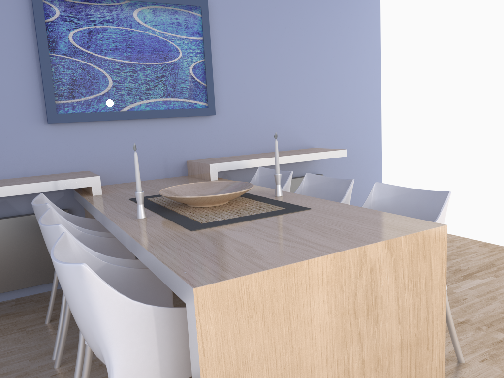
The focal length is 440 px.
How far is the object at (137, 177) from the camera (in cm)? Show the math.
Edge pixels: (135, 144), (141, 218)
Physical size ≈ 34.4 cm
Apparent size = √((141 − 135)² + (218 − 144)²) = 74 px
Depth = focal length × physical size ÷ apparent size = 440 × 34.4 ÷ 74 = 204.5 cm
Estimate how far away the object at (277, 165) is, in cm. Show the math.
Edge pixels: (275, 133), (278, 197)
Physical size ≈ 34.5 cm
Apparent size = √((278 − 275)² + (197 − 133)²) = 64 px
Depth = focal length × physical size ÷ apparent size = 440 × 34.5 ÷ 64 = 237.2 cm
